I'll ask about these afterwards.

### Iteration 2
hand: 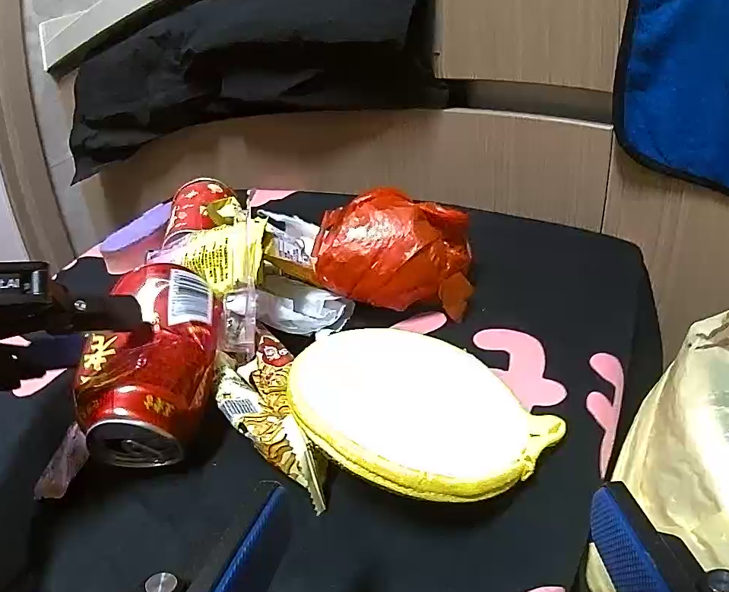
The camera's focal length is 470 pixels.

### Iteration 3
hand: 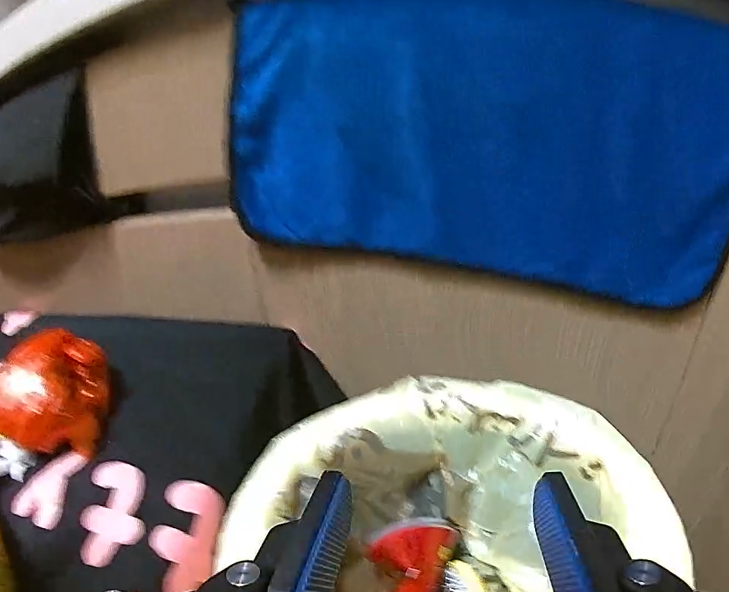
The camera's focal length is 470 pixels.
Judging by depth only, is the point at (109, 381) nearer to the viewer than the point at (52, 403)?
no

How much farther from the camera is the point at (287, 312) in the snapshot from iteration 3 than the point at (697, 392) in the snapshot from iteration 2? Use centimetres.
21.0

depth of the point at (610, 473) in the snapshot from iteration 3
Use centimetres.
21.4

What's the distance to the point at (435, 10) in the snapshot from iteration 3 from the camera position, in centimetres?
25.2

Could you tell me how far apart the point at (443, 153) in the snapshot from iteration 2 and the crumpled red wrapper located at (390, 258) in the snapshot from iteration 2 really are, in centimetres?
19.4

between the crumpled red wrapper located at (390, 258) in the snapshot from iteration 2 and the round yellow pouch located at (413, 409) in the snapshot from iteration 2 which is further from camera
crumpled red wrapper

